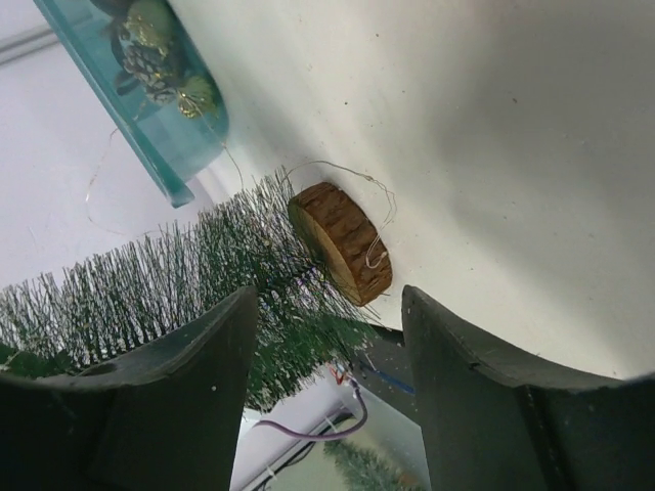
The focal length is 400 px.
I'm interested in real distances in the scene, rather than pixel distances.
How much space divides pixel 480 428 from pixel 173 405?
54mm

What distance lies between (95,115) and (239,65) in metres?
0.729

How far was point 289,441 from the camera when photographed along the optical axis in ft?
2.945

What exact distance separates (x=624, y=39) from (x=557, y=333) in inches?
4.49

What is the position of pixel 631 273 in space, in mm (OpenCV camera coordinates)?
(88, 7, 116)

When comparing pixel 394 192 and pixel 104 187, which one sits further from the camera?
pixel 104 187

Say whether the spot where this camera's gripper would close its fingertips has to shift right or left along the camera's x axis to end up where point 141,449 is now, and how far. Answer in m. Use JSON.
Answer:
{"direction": "left", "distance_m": 0.028}

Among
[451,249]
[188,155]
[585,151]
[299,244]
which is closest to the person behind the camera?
[585,151]

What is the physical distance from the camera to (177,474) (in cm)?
7.6

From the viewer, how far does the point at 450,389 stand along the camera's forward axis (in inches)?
3.41

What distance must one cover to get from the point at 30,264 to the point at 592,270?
0.955m

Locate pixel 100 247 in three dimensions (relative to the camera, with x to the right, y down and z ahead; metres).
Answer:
(-0.483, -0.002, 0.830)

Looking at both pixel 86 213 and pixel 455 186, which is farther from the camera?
pixel 86 213

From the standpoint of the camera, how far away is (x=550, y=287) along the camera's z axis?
149 mm

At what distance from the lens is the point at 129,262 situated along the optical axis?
215mm

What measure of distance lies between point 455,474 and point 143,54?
360 mm

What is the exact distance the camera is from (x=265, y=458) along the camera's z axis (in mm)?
878

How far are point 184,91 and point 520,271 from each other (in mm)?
309

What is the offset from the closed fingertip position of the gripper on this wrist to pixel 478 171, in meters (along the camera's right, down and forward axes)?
(0.054, -0.045, -0.004)

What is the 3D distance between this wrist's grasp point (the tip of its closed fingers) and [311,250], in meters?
0.114

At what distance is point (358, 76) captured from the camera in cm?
17.1

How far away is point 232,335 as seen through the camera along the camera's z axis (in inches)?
4.30

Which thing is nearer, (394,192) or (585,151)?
(585,151)

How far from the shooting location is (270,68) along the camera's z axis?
9.39 inches

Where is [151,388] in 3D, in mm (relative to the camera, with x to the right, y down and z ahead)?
(-28, 22, 62)

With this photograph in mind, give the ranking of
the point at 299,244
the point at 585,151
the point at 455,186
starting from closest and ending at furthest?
the point at 585,151
the point at 455,186
the point at 299,244

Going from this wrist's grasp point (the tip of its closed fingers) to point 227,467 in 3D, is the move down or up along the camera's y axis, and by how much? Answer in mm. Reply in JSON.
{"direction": "down", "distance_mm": 41}
